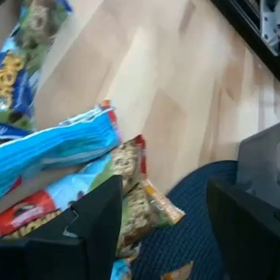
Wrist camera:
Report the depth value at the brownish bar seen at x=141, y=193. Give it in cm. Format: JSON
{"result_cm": 18.1}
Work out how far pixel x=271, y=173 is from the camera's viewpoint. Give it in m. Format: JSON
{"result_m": 0.252}
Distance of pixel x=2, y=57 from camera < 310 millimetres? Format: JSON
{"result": true}
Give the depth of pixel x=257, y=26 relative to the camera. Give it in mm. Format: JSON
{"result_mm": 432}
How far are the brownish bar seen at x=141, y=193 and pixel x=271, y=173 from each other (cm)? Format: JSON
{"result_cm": 15.0}
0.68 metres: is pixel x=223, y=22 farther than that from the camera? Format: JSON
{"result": false}
